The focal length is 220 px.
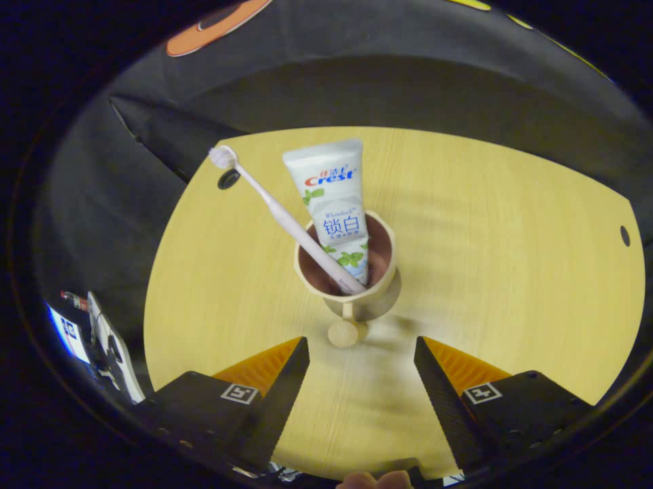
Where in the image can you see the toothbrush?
[277,206]

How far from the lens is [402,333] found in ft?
0.74

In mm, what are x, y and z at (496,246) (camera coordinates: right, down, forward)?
(222, -4, 234)

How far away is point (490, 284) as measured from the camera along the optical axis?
21.7cm

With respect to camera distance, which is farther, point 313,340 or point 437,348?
point 313,340

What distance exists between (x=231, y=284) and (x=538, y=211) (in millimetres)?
500

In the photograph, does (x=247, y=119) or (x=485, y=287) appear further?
(x=247, y=119)

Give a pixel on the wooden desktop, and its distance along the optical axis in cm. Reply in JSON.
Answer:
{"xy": [501, 285], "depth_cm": 21.3}

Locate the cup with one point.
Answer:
(369, 306)

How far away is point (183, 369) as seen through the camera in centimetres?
27.6

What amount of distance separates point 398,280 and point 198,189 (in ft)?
1.52

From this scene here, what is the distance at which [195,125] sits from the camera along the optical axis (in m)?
0.49

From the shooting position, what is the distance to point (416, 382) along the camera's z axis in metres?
0.20

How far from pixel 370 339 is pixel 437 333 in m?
0.08

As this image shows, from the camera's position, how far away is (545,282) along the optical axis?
0.630ft

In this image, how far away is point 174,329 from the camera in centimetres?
31.1

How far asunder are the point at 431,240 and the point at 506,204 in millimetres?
150

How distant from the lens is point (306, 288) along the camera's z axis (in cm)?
28.0

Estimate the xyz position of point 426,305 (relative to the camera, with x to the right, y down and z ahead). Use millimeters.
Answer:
(115, 78, 230)

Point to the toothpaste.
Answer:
[332,203]

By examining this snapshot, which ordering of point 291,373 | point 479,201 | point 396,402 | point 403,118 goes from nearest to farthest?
point 291,373
point 396,402
point 479,201
point 403,118
